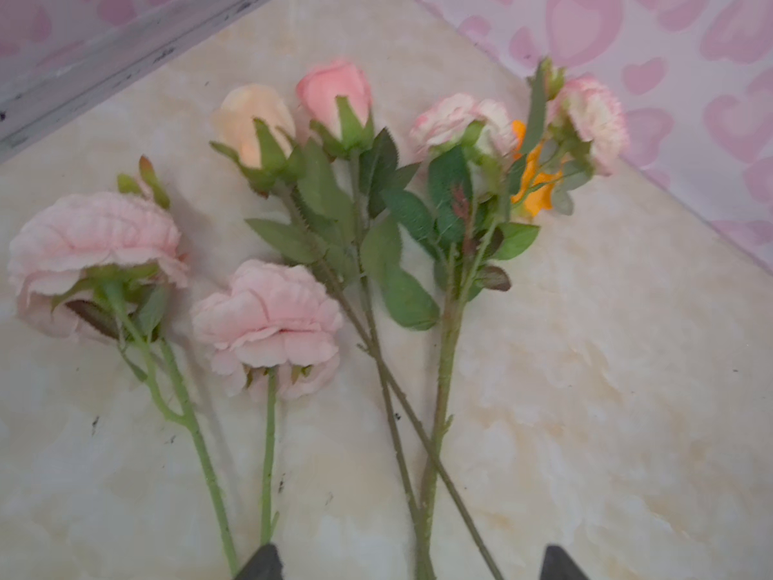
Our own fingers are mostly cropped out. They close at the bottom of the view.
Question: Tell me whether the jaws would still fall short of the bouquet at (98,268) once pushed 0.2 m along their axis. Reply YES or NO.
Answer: NO.

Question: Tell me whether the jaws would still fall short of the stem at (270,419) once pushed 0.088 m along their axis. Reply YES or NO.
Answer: YES.

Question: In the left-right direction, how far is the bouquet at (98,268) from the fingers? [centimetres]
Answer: Left by 13.5 cm.

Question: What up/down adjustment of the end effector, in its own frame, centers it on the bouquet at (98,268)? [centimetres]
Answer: Up by 2.2 cm.

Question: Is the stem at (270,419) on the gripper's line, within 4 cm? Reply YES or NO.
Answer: NO.

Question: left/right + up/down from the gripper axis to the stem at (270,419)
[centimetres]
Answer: Left by 6.9 cm / down by 5.6 cm.

